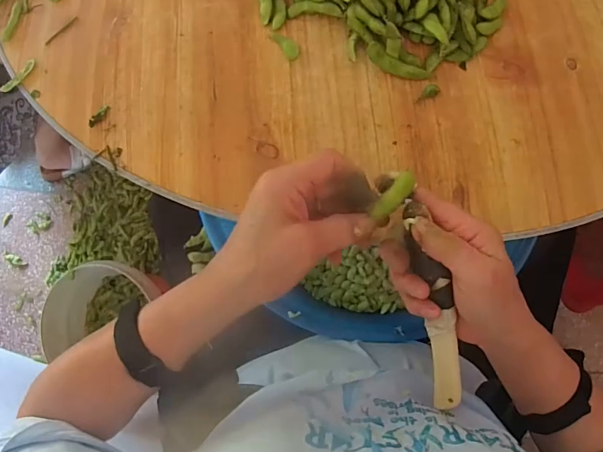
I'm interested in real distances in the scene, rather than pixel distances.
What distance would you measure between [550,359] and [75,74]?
19.64 inches

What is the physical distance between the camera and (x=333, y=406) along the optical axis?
319mm

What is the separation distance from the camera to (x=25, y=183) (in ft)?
3.930

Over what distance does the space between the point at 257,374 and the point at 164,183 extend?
21.8 centimetres

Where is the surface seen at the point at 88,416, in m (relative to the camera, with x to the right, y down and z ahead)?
(-0.167, 0.146, 0.311)

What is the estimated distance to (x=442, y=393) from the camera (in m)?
0.335

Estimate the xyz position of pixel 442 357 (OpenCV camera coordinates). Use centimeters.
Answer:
(10.6, 10.0, 33.2)

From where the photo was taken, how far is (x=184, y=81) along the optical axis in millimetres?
397

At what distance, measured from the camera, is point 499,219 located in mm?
362

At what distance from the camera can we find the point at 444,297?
31.7 centimetres

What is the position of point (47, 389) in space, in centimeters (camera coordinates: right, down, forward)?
(-19.9, 12.6, 30.6)

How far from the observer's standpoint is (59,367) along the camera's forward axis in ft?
0.996

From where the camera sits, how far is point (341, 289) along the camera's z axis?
1.873ft

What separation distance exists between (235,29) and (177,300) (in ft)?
0.822

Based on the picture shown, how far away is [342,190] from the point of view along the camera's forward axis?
0.318m
